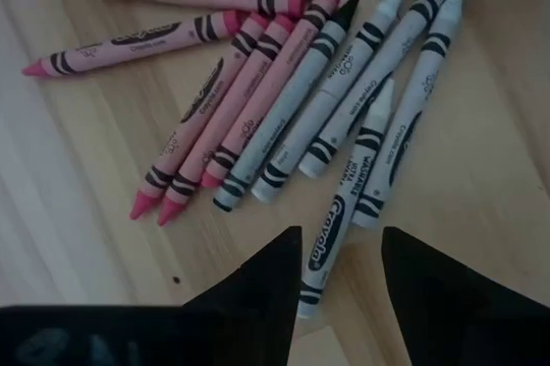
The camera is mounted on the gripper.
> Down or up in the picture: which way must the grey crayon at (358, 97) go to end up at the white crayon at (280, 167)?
down
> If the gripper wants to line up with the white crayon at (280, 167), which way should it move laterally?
left
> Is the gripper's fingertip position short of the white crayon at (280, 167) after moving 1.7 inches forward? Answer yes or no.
No
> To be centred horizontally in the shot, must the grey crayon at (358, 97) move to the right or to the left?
left
